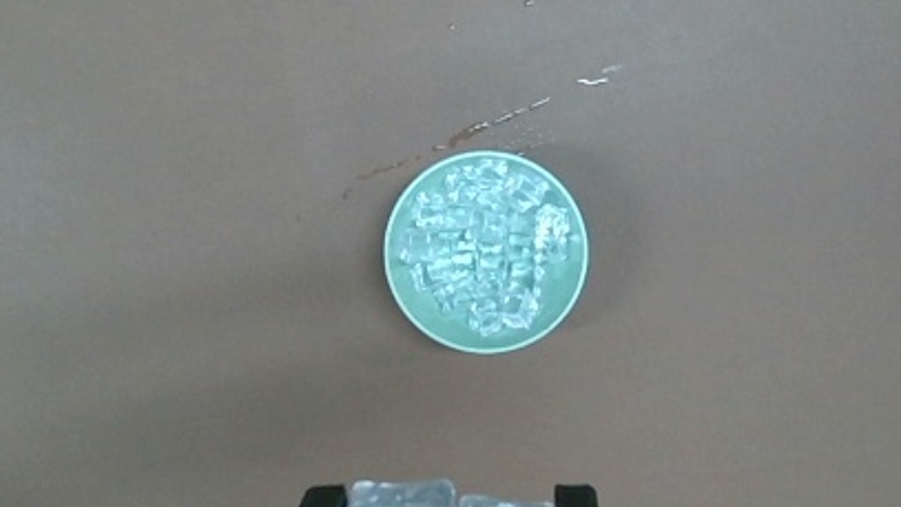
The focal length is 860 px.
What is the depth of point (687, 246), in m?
0.618
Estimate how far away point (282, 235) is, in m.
0.617
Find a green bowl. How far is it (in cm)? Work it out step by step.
Position in the image: (443, 326)
Edge pixels: (414, 180), (556, 323)
Size in the image = sqrt((556 - 414)^2 + (323 - 180)^2) = 202 px
True size: about 13.5 cm
Distance = focal length * true size / size in the image = 860 * 13.5 / 202 = 57.5 cm
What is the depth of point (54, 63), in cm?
60.5
